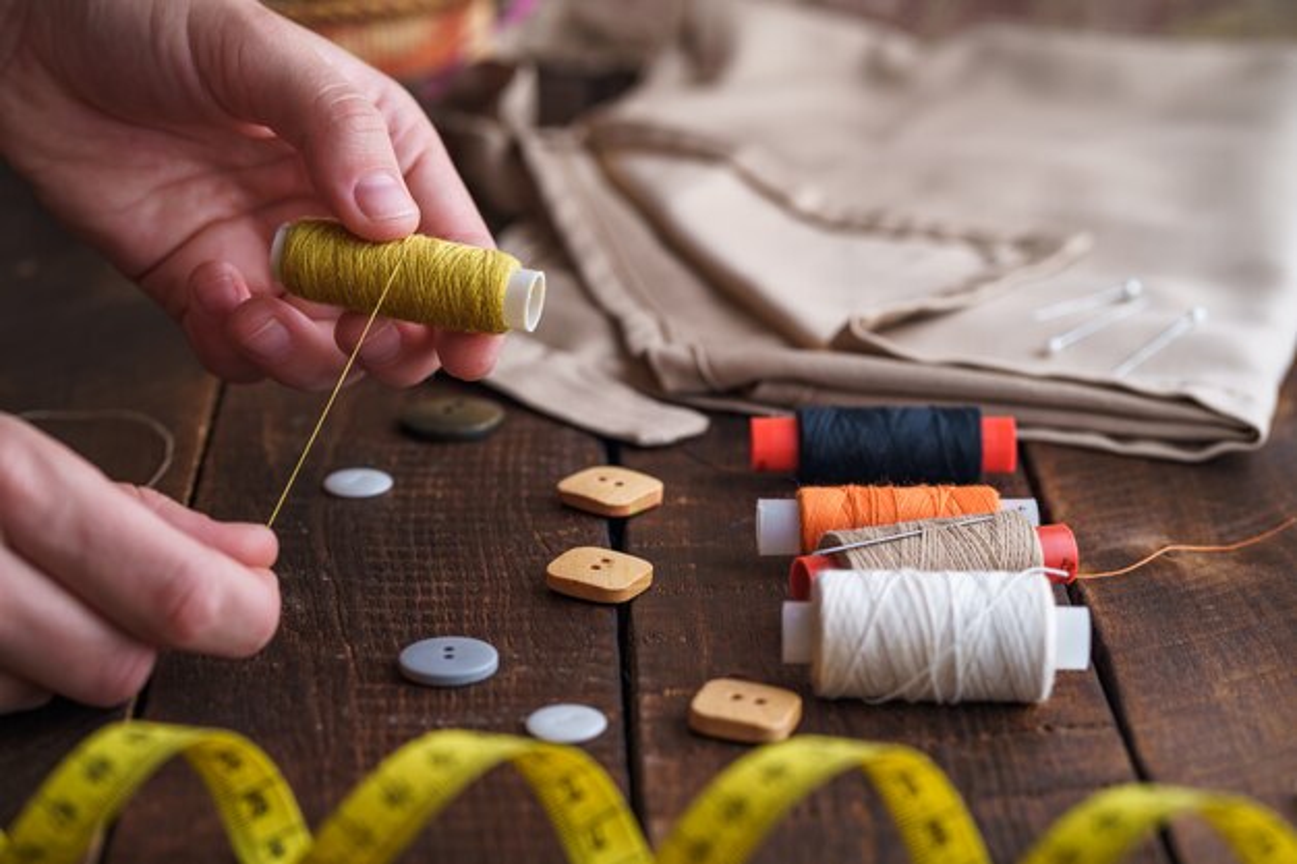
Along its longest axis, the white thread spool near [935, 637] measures 6.0 centimetres.
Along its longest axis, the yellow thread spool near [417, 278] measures 6.2 centimetres.
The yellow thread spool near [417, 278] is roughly 1.9 centimetres across.
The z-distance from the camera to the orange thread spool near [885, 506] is 59.5 centimetres.
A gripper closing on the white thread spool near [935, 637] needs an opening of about 2.5 centimetres.
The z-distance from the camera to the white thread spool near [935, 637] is 53.4 centimetres.
